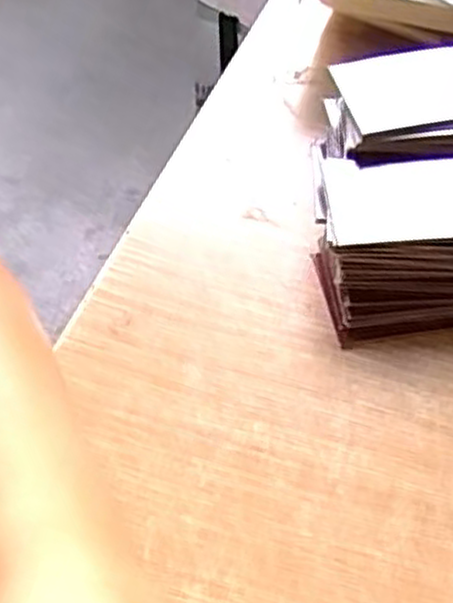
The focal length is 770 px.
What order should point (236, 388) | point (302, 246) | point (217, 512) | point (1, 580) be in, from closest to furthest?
point (1, 580) < point (217, 512) < point (236, 388) < point (302, 246)

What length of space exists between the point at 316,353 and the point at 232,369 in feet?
0.12

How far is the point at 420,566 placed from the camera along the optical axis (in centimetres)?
26.0

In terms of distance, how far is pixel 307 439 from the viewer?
29.6 cm

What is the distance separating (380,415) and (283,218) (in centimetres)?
11.8

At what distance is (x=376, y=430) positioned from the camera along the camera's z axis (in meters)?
0.30

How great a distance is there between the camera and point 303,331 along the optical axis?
33.1 centimetres

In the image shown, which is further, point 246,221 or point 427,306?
point 246,221

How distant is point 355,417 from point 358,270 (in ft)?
0.21

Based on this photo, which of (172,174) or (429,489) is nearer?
(429,489)

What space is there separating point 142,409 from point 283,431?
2.21 inches

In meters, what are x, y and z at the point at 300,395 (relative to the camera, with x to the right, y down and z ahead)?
(0.030, 0.038, 0.309)

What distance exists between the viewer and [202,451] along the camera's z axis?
0.29m

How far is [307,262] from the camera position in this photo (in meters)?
0.36

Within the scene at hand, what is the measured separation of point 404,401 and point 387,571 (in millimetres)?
74

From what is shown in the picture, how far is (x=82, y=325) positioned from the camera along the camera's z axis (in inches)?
13.01

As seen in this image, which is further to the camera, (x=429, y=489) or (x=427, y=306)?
(x=427, y=306)

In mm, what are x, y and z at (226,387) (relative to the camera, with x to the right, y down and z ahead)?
(0, 35, 313)

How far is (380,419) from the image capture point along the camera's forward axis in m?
0.30

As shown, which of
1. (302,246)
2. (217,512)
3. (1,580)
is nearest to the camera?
(1,580)

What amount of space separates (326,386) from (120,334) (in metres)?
0.09

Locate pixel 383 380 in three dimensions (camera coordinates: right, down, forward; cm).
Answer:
(6.5, 3.3, 31.3)

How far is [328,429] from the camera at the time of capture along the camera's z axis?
299mm
